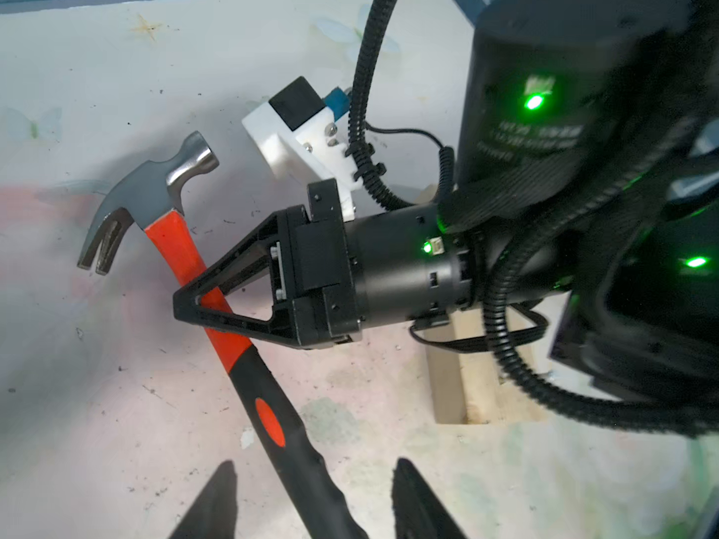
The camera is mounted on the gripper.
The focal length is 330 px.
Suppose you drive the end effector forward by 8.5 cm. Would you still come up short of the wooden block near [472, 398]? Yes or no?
Yes
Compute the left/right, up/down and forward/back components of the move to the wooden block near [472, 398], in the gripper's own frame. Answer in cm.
12.4 cm to the right; 11.0 cm down; 13.1 cm forward
